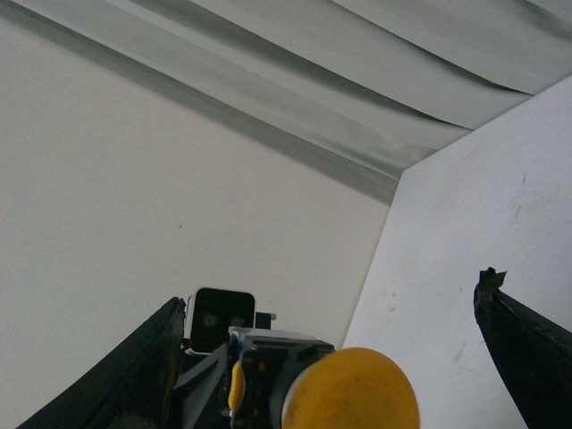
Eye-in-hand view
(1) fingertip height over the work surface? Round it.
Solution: approximately 29 cm
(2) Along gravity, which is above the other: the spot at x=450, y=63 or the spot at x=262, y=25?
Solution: the spot at x=262, y=25
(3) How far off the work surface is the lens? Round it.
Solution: approximately 32 cm
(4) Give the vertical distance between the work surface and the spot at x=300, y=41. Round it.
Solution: approximately 34 cm
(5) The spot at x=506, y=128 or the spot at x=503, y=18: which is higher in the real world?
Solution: the spot at x=503, y=18
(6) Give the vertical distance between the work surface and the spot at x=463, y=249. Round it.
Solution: approximately 0 cm
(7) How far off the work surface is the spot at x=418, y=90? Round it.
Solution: approximately 14 cm
